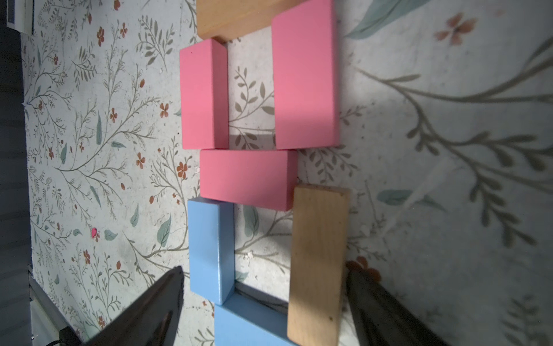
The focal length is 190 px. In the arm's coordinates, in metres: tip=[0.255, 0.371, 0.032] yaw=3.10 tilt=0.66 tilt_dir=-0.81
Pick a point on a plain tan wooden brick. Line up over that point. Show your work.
Plain tan wooden brick: at (321, 203)
Where the gripper would land: (287, 261)
Gap right in the image ≈ 0.023 m
Gap up in the image ≈ 0.037 m
Image right, in the arm's axes = (cos(yaw), sin(yaw)) = (cos(3.10), sin(3.10)) = (-0.999, 0.042)
Image up, in the arm's axes = (-sin(yaw), cos(yaw)) = (-0.042, -0.999)
Move = gap right · image right + gap up · image up = 0.023 · (-0.999, 0.042) + 0.037 · (-0.042, -0.999) = (-0.025, -0.036) m
Goal = tip + move = (0.255, 0.371) + (-0.025, -0.036) = (0.230, 0.335) m
Length of the move = √((-0.025)² + (-0.036)²) = 0.044 m
Already lined up (within 0.02 m)? 0.044 ≥ 0.02, so no
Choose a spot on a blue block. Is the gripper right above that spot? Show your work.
Blue block: at (210, 214)
Where the gripper would land: (287, 261)
Gap right in the image ≈ -0.045 m
Gap up in the image ≈ 0.024 m
Image right, in the arm's axes = (cos(yaw), sin(yaw)) = (cos(3.10), sin(3.10)) = (-0.999, 0.042)
Image up, in the arm's axes = (-sin(yaw), cos(yaw)) = (-0.042, -0.999)
Move = gap right · image right + gap up · image up = -0.045 · (-0.999, 0.042) + 0.024 · (-0.042, -0.999) = (0.044, -0.026) m
Goal = tip + move = (0.255, 0.371) + (0.044, -0.026) = (0.299, 0.345) m
Length of the move = √(0.044² + (-0.026)²) = 0.051 m
Lined up (within 0.02 m)? 0.051 ≥ 0.02, so no
